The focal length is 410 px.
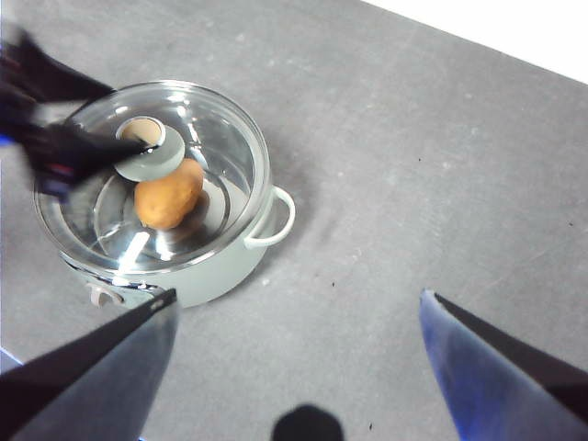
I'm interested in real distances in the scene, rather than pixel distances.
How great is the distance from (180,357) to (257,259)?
143mm

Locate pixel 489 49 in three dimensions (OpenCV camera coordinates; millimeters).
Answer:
(331, -300, 733)

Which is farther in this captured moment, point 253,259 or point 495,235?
point 495,235

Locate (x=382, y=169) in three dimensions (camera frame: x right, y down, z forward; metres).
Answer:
(0.120, -0.074, 0.611)

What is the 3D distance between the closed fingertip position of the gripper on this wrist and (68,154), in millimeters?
312

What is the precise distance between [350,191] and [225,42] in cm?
35.7

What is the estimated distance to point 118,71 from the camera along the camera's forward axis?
678 mm

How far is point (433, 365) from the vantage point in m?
0.12

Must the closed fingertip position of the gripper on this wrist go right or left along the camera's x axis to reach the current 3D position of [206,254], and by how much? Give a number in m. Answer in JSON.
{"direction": "left", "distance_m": 0.091}

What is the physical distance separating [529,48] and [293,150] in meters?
0.45

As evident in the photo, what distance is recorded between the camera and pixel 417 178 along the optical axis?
60.5 cm

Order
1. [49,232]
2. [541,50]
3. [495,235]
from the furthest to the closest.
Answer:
[541,50] > [495,235] > [49,232]

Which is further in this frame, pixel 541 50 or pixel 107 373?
pixel 541 50

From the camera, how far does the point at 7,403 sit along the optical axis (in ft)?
0.21

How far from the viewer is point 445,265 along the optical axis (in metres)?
0.54

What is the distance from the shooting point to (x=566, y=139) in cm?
64.6

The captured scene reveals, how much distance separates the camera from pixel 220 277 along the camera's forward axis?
44.4 centimetres

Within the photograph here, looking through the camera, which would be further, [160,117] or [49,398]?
[160,117]

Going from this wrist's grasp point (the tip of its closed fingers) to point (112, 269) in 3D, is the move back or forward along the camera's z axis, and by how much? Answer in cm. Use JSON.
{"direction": "forward", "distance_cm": 25.5}

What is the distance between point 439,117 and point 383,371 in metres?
0.40

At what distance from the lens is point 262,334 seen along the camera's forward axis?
0.50 m

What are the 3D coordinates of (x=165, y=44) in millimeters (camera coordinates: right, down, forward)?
(-231, -299, 711)

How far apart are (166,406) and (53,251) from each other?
24.8cm

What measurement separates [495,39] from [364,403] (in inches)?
25.03

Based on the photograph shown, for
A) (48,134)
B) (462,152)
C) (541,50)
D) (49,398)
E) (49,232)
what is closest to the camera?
(49,398)

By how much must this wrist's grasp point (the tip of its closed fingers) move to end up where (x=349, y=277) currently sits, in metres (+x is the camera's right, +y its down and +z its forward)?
(0.062, 0.050, 0.399)

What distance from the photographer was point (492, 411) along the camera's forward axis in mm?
93
